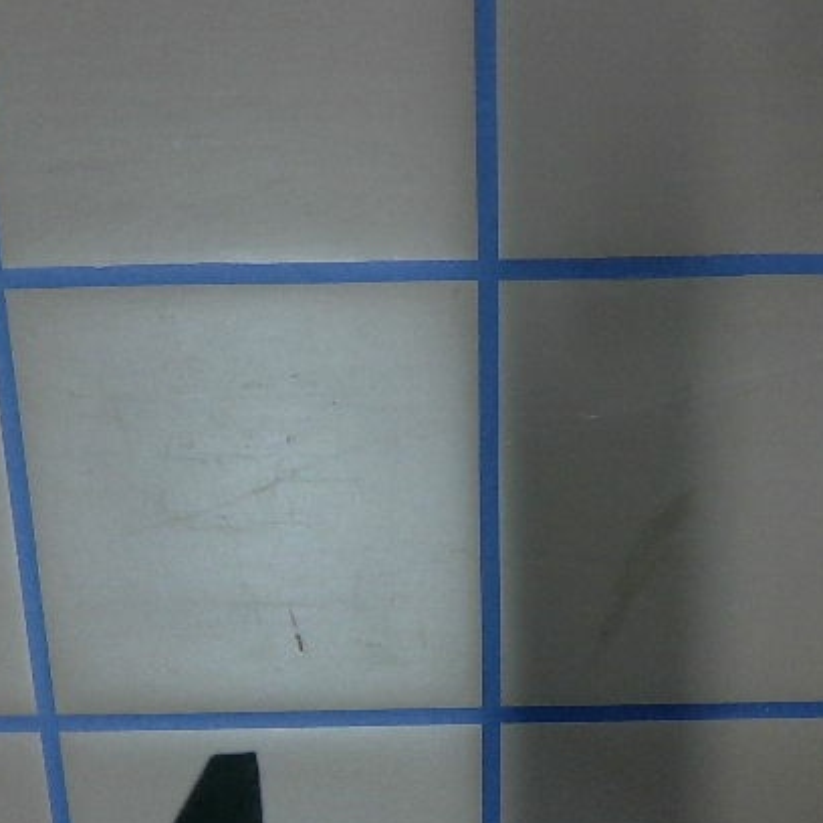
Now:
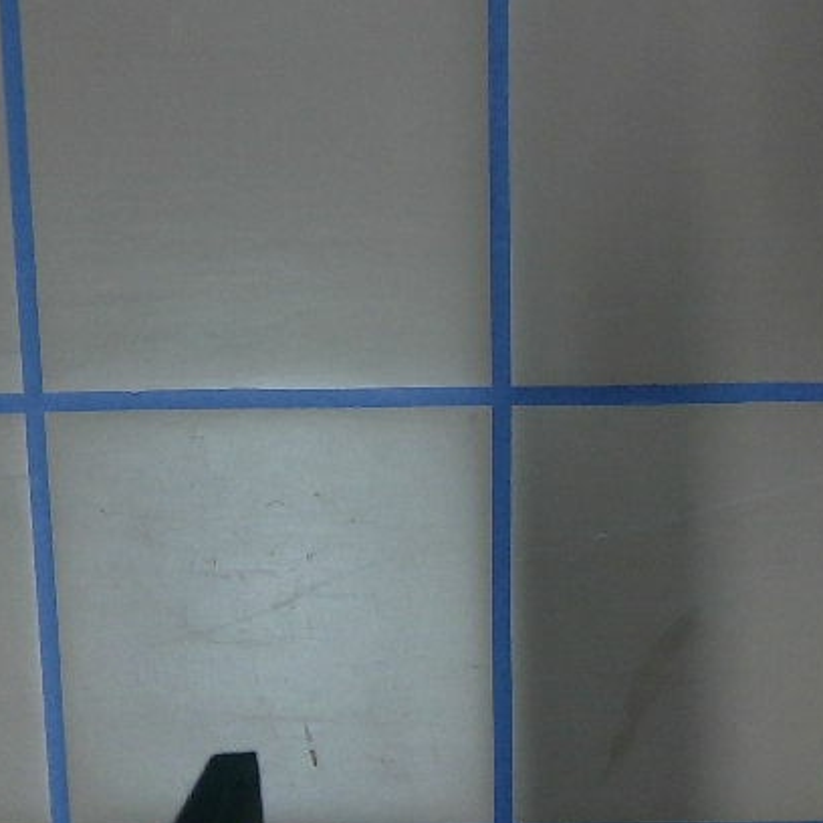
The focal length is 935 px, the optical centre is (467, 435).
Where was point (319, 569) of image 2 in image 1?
[300, 453]
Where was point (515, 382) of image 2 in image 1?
[502, 254]
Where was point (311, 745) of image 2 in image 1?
[296, 630]
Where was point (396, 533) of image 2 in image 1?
[379, 415]
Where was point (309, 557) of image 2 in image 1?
[289, 441]
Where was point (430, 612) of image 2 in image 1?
[416, 496]
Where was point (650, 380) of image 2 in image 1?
[646, 251]
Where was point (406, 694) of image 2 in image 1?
[392, 580]
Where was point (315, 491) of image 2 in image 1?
[294, 371]
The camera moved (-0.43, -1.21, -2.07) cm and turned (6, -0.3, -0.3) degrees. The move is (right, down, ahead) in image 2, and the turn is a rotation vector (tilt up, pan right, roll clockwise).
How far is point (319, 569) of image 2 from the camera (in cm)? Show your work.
Match in image 1: (300, 453)
Lens distortion: small
With the camera's turn undone = (300, 453) rotated by (-6, 0.3, 0.3) degrees = (303, 551)
Disparity in y = 551 − 569 = -18 px
Pixels from centre = 551 − 435 = 116 px
Depth = (focal length × move down − pixels from centre × move ahead) ÷ disparity = (935 × (-1.21) − 116 × (-2.07)) ÷ (-18) = (-1131.35 − (-240.12)) ÷ (-18) = -891.23 ÷ (-18) = 49.5 cm
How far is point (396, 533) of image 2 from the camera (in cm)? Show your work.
Match in image 1: (379, 415)
Lens distortion: small
With the camera's turn undone = (379, 415) rotated by (-6, 0.3, 0.3) degrees = (384, 513)
Disparity in y = 513 − 533 = -20 px
Pixels from centre = 513 − 435 = 78 px
Depth = (focal length × move down − pixels from centre × move ahead) ÷ disparity = (935 × (-1.21) − 78 × (-2.07)) ÷ (-20) = (-1131.35 − (-161.46)) ÷ (-20) = -969.89 ÷ (-20) = 48.5 cm
